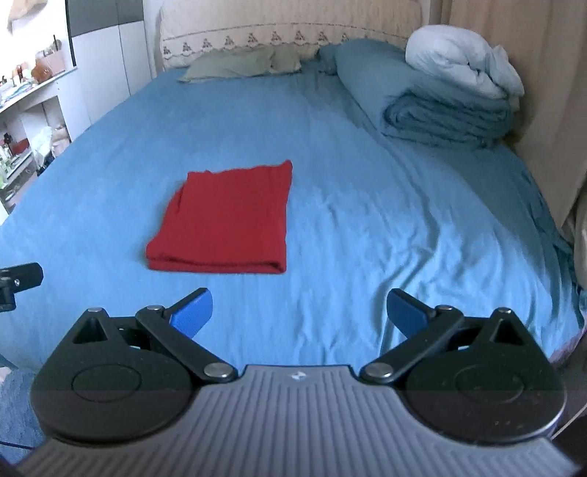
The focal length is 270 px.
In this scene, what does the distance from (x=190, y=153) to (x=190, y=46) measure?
4.255ft

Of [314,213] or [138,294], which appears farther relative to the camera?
[314,213]

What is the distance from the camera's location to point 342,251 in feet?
1.337

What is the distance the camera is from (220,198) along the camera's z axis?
0.491m

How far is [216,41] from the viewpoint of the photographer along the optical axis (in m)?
1.348

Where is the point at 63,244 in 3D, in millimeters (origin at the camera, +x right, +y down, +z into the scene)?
(-444, 18, 379)

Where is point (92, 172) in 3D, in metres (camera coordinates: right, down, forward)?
(-0.555, -0.172, 0.578)

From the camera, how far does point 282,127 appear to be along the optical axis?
778 mm

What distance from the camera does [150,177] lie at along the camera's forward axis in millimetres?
557

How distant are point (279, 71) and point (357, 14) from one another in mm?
706

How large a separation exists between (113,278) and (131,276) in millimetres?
33

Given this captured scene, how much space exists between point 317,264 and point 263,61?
136.1 cm

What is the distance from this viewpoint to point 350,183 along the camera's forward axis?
0.557 meters

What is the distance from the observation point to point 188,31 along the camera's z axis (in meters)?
1.289

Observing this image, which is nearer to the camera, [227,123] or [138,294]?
[138,294]

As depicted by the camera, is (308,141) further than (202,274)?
Yes

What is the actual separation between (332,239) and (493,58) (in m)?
0.713

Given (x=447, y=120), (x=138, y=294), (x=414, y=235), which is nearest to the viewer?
(x=138, y=294)

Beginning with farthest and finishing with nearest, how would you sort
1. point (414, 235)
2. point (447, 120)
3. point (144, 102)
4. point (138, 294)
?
point (144, 102) → point (447, 120) → point (414, 235) → point (138, 294)

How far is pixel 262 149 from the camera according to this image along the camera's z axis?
66.1 cm

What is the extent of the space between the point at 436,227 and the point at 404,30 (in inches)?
63.64

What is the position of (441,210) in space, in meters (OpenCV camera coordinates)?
(0.293, -0.049, 0.495)

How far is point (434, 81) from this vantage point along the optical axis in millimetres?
581
